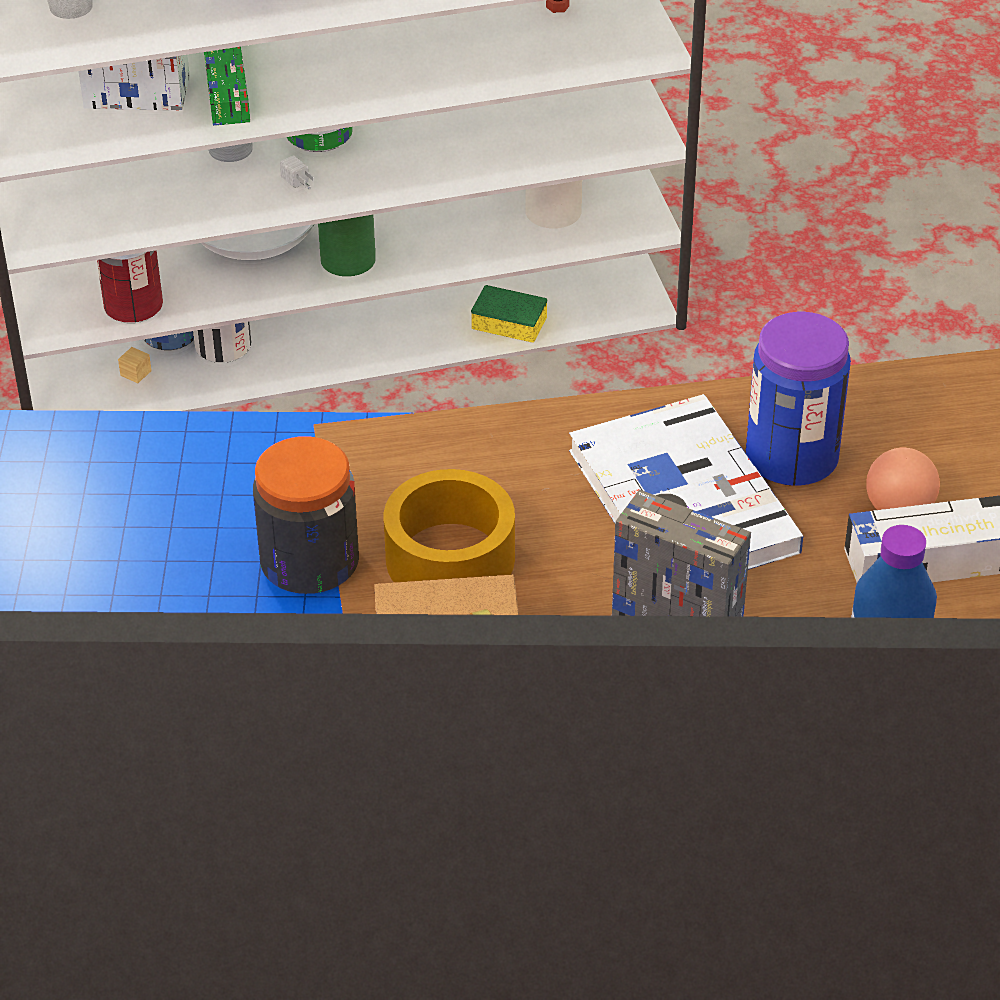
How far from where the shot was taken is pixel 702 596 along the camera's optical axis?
1729mm

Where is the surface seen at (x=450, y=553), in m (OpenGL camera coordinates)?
(-0.037, -0.040, -1.897)

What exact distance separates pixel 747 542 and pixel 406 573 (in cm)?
31.2

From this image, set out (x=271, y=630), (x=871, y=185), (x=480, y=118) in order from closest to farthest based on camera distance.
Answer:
(x=271, y=630), (x=480, y=118), (x=871, y=185)

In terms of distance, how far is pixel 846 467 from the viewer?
2031 millimetres

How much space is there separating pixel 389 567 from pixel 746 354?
1465 mm

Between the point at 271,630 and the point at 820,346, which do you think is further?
the point at 820,346

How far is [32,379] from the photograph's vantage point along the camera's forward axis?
3287mm

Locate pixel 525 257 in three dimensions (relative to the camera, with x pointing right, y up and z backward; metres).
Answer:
(0.033, 0.311, -3.246)

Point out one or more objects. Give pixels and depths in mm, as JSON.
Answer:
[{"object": "ball", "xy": [902, 479], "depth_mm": 1948}]

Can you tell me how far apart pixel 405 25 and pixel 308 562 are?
4.577 feet

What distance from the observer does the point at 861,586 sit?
69.18 inches

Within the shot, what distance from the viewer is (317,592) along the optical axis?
6.320 feet

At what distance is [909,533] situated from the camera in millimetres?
1730

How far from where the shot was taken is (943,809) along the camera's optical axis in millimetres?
1321

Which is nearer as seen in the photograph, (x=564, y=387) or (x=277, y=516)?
(x=277, y=516)

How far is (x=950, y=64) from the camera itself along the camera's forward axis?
3792mm

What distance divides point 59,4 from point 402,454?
1.096m
